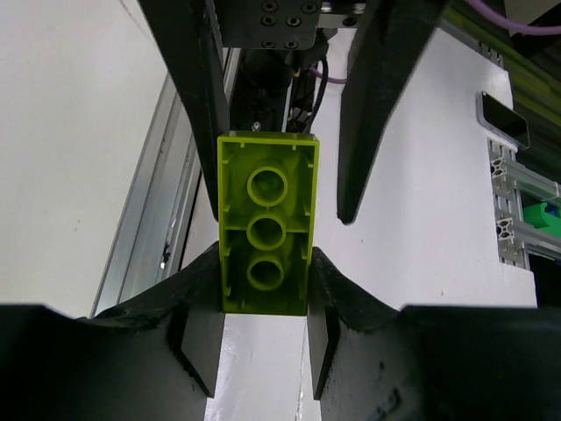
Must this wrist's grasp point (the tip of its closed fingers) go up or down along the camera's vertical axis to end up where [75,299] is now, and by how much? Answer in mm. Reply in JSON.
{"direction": "down", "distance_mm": 58}

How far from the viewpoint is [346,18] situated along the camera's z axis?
152 mm

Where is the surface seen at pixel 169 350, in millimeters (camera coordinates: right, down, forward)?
(-23, 29, 72)

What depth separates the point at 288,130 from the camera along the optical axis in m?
0.46

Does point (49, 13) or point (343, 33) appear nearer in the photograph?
point (49, 13)

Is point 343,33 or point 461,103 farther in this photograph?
point 461,103

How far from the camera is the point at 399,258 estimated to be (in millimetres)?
478

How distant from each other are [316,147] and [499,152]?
0.70 meters

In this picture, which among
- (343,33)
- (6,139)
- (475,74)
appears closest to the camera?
(6,139)

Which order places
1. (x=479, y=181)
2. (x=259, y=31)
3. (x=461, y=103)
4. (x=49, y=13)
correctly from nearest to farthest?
(x=259, y=31), (x=49, y=13), (x=479, y=181), (x=461, y=103)

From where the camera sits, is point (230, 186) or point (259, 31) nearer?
point (230, 186)

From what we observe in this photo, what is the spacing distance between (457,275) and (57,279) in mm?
515

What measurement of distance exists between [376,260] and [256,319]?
0.19m

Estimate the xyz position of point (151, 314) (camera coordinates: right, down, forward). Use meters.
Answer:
(-0.028, 0.021, 0.073)

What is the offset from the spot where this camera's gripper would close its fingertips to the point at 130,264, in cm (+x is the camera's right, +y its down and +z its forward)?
(-13.8, 3.2, 18.0)

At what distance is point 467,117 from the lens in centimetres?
65.0

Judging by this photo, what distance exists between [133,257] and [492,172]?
0.63 metres

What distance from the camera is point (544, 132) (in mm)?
2724

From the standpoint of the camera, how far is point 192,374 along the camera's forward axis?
0.09 meters

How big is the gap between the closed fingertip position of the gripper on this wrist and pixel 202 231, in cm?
22.5

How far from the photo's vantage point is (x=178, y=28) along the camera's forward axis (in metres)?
0.10

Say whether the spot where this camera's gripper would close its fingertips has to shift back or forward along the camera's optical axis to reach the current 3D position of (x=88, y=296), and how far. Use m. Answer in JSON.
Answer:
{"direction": "forward", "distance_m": 0.154}

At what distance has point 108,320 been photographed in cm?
6.4

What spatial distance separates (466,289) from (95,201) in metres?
0.52

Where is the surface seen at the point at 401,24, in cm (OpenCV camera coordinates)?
(3.3, -5.2, 9.5)

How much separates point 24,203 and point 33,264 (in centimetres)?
5.4

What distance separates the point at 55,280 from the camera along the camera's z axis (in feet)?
0.97
